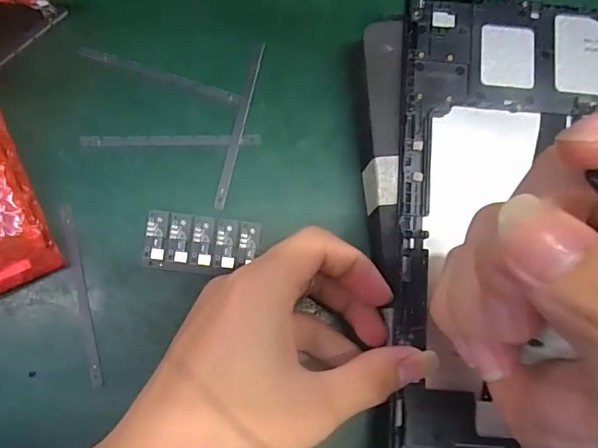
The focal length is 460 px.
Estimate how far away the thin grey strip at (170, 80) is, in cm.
24.6
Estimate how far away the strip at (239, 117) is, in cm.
24.4
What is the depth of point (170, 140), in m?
0.239
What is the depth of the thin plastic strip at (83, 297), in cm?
23.1
